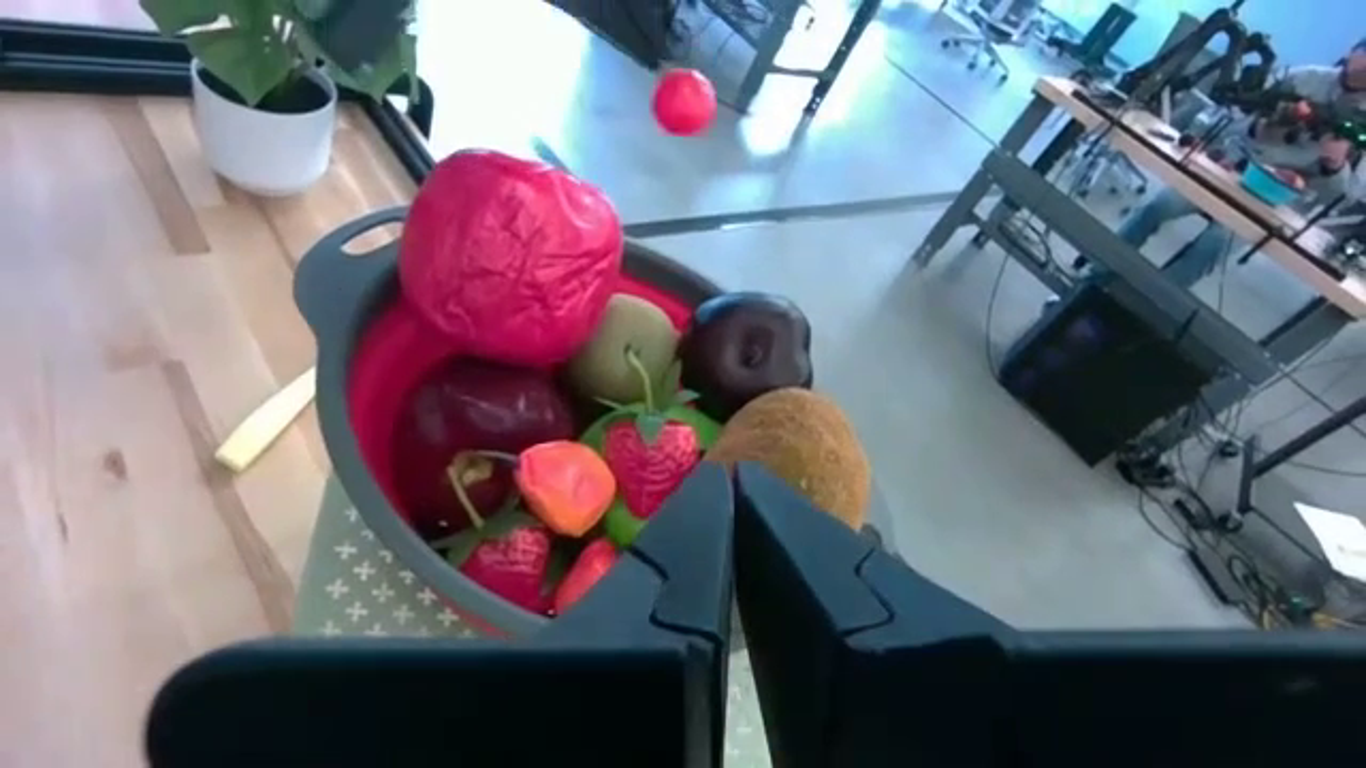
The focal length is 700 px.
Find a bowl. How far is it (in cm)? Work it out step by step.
Location: (1264, 182)
Edges: (1244, 169), (1289, 201)
Size in the image = √((1289 − 1244)² + (201 − 169)²) = 55 px
Actual size ≈ 17.0 cm
Distance = focal length × actual size / size in the image = 700 × 17.0 / 55 = 216.4 cm
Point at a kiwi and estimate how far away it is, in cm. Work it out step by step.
Location: (790, 434)
Edges: (736, 413), (868, 477)
Size in the image = √((868 − 736)² + (477 − 413)²) = 147 px
Actual size ≈ 5.1 cm
Distance = focal length × actual size / size in the image = 700 × 5.1 / 147 = 24.3 cm
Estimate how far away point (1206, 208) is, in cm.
219.4
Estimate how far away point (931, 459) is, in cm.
213.7
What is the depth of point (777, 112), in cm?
357.8
